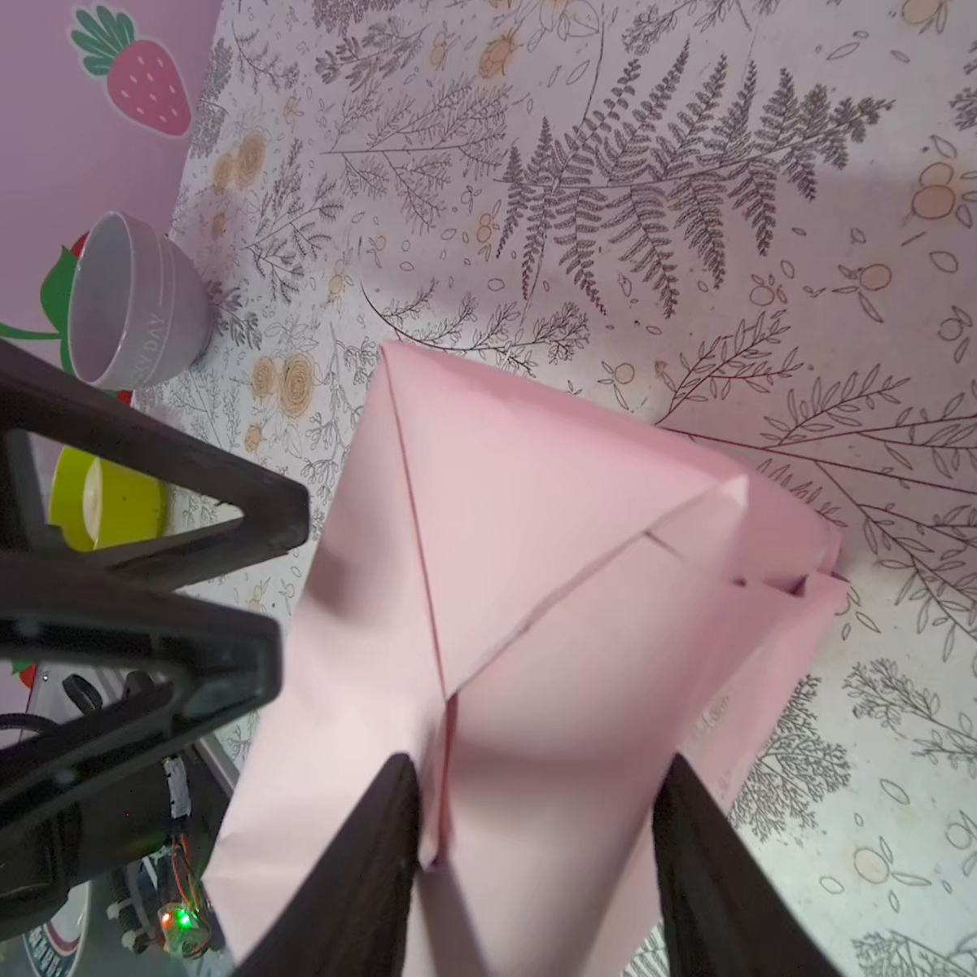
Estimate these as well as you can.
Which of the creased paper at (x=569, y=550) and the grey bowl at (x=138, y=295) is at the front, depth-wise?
creased paper
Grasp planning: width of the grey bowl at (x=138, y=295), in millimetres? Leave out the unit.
110
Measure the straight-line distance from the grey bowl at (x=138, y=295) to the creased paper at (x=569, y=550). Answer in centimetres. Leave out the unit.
39.5
